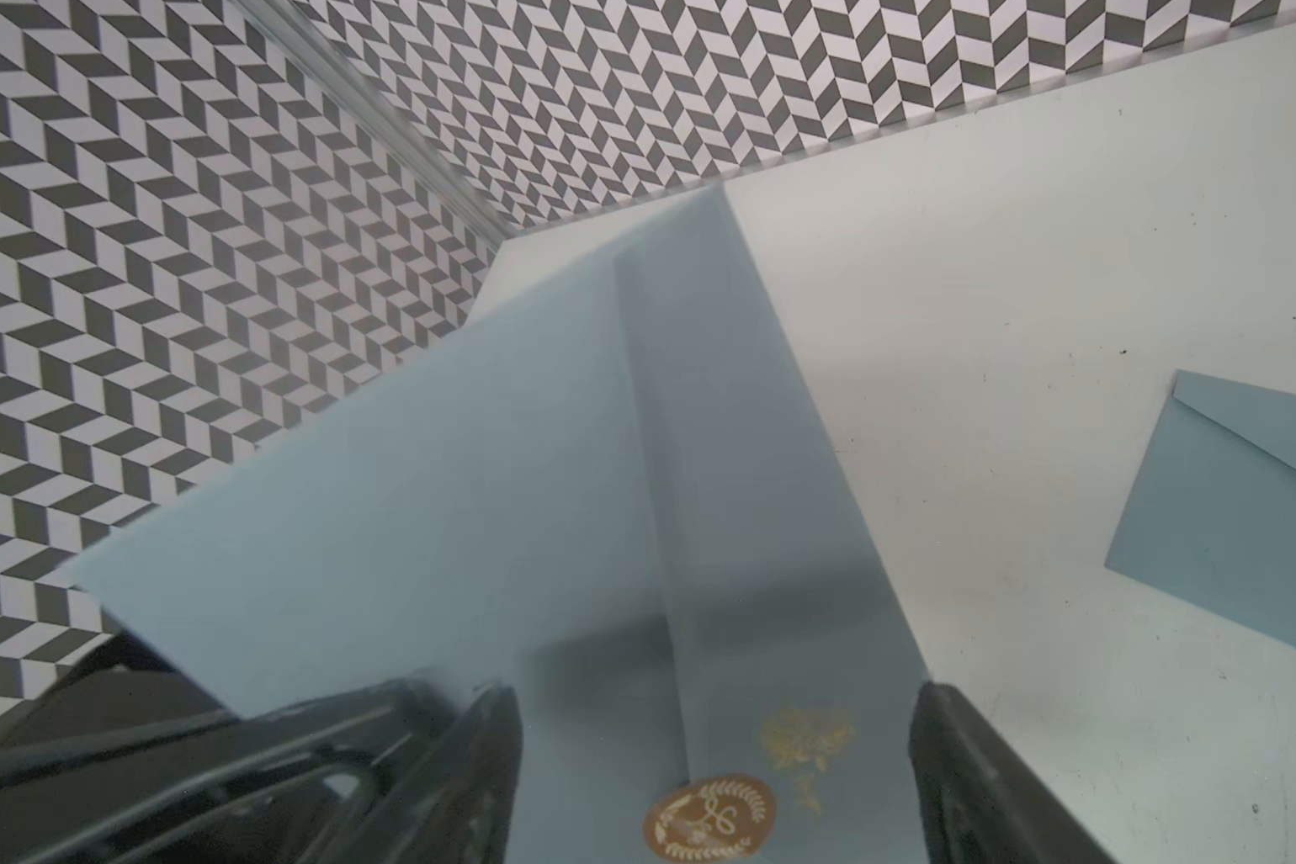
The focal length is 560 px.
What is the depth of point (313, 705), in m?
0.093
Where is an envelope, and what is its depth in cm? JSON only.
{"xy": [450, 490], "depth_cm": 8.1}
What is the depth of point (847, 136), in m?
0.519
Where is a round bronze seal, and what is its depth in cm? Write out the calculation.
Location: (709, 818)
Endpoints: (645, 831), (775, 809)
Size in the image = sqrt((775 - 645)**2 + (831 - 809)**2) = 132 px
Physical size ~ 2.6 cm
Depth = focal length * physical size / size in the image = 560 * 2.6 / 132 = 11.0 cm
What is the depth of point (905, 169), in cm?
45.9
